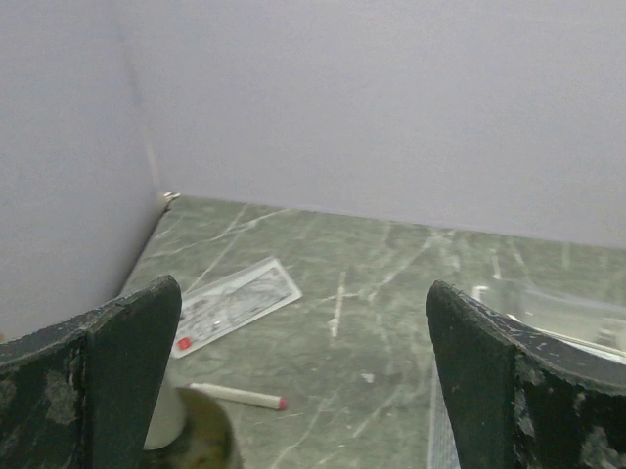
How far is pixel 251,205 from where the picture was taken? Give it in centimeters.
68.0 centimeters.

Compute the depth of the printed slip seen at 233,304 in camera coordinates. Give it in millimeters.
543 millimeters.

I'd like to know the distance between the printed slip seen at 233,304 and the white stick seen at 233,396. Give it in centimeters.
12.4 centimeters.

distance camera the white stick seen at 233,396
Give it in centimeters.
45.5 centimeters.

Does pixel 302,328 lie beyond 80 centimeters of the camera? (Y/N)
N.

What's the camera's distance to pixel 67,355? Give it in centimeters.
8.3 centimeters.

